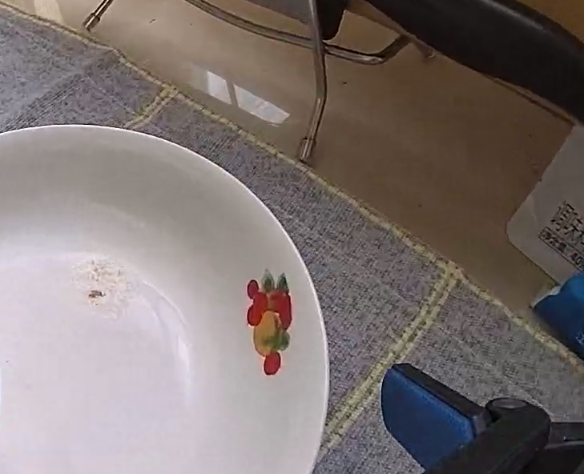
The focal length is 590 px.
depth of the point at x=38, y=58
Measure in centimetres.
28 centimeters
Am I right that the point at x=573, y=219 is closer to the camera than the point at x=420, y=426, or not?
no
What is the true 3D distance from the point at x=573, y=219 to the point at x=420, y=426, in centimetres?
14 centimeters
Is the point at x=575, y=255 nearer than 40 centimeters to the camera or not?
yes
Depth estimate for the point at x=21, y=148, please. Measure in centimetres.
20 centimeters
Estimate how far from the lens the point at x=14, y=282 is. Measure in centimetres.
20 centimeters
